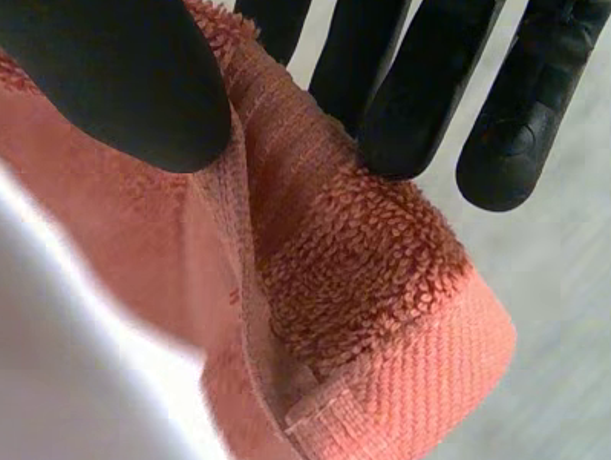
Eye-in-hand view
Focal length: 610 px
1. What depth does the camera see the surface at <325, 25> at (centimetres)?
66.1 centimetres.
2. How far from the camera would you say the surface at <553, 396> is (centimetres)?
55.0 centimetres.
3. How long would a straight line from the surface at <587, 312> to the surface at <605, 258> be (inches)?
2.0 inches.
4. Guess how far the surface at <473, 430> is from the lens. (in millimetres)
567 millimetres.
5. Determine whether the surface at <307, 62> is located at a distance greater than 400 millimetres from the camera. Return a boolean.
True
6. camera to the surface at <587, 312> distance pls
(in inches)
21.6 inches.
